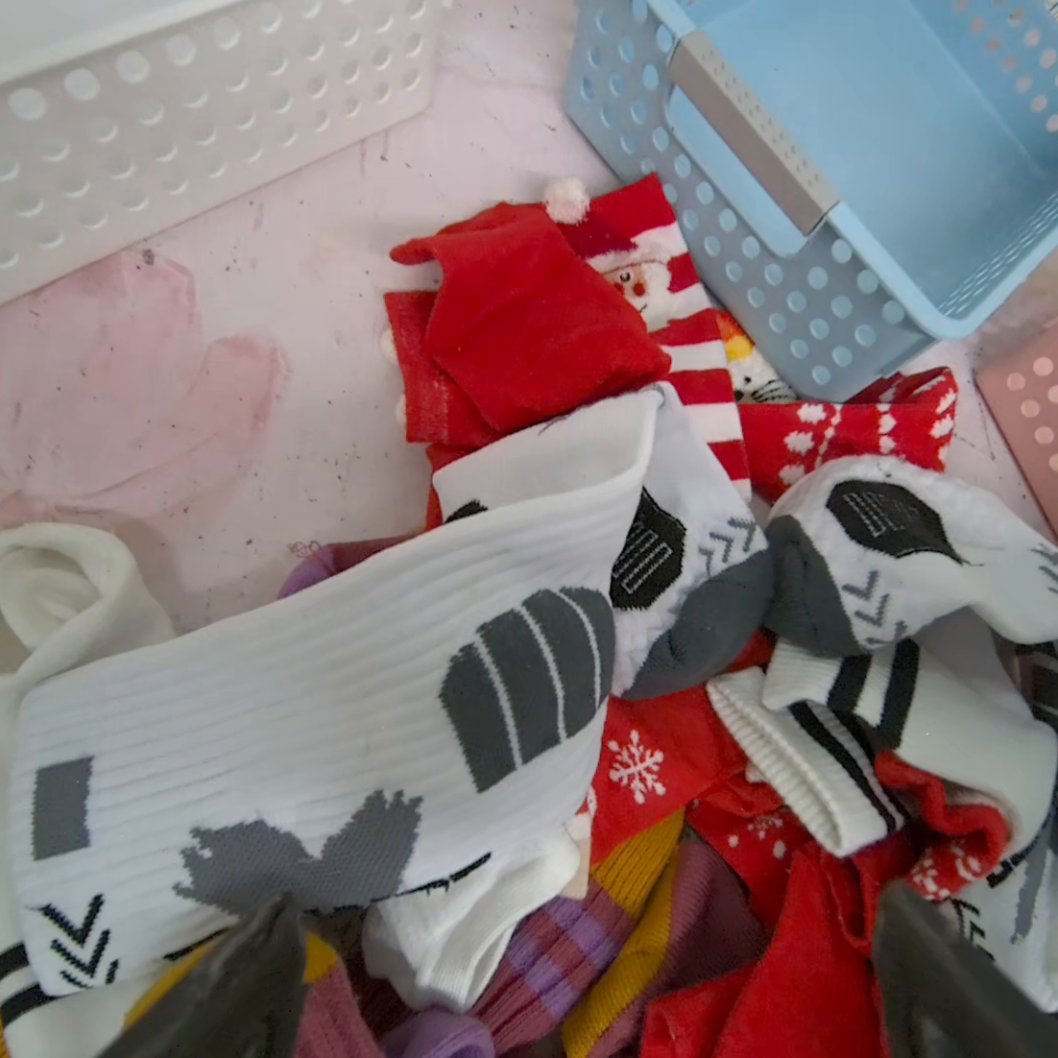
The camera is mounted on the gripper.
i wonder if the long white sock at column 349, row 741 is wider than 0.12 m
No
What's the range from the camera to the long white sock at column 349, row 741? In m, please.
0.169
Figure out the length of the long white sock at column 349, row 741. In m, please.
0.168
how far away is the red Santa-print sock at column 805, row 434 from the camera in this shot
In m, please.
0.291
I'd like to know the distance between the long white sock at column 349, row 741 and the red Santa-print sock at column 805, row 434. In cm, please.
22.3
